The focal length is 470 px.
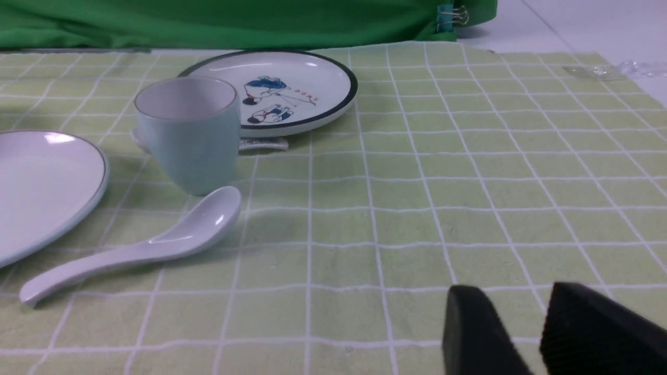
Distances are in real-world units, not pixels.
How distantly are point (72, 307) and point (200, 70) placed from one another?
310 mm

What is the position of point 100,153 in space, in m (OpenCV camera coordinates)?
(-0.191, -0.031, 0.388)

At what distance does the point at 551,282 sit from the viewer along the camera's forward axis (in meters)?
0.305

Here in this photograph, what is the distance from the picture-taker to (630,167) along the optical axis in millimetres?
415

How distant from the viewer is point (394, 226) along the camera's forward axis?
34.8 cm

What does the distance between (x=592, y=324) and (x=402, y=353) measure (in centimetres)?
17.0

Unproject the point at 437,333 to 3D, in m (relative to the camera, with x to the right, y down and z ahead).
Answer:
(0.060, 0.082, 0.271)

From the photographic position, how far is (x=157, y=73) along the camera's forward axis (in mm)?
579

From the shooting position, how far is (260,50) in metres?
0.563

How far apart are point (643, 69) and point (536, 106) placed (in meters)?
0.199

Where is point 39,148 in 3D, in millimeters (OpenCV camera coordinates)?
(-252, -36, 407)

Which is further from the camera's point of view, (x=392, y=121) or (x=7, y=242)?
(x=392, y=121)

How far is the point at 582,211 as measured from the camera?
1.198ft

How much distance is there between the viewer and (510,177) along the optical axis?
1.323ft

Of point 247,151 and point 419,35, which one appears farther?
point 419,35

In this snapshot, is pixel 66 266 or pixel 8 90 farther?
pixel 8 90

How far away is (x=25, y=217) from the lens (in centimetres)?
33.7

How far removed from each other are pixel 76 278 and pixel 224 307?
0.097 metres

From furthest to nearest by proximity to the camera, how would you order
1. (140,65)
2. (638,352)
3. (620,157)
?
(140,65), (620,157), (638,352)

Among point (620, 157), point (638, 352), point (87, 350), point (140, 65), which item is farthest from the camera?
point (140, 65)

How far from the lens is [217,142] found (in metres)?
0.346

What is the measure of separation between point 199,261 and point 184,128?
9.2 centimetres

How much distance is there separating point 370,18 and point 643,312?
1.622 feet
